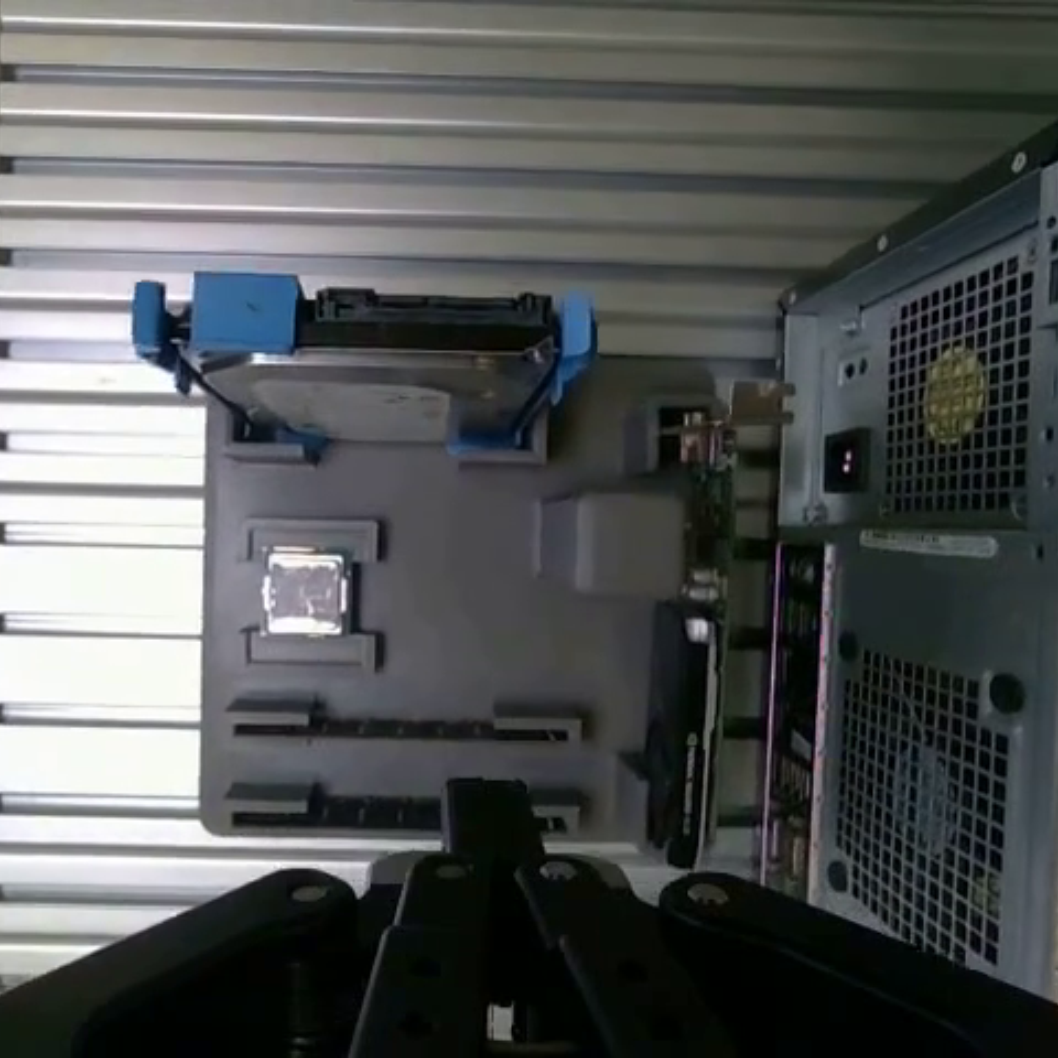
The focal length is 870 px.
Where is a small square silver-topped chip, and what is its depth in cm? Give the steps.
Position in the image: (307, 583)
Edge pixels: (263, 592), (347, 592)
Span in pixels = 347 − 263 = 84 px
Physical span ≈ 3.4 cm
Depth = focal length × physical span / span in pixels = 870 × 3.4 / 84 = 35.2 cm
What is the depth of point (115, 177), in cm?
37.2
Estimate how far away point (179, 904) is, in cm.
37.6
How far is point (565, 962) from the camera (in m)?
0.089
